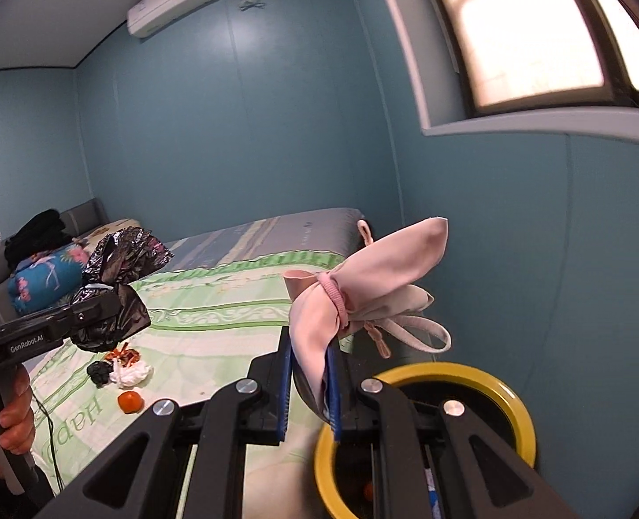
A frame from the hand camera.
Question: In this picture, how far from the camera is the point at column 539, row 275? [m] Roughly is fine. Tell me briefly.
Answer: Depth: 0.3 meters.

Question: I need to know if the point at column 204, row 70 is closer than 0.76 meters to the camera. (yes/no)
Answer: No.

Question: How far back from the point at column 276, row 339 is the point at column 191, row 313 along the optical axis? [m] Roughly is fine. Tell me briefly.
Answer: My estimate is 0.2 meters.

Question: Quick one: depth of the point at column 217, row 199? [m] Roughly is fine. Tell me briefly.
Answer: The depth is 1.8 meters.

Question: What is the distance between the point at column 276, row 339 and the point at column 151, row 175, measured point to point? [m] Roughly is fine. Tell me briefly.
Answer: That's roughly 2.0 meters.

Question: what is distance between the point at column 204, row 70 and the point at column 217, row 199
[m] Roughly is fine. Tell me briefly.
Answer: approx 1.0 meters

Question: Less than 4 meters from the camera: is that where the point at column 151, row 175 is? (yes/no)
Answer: Yes.

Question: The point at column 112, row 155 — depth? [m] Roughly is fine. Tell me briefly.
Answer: The point at column 112, row 155 sits about 1.8 meters away.

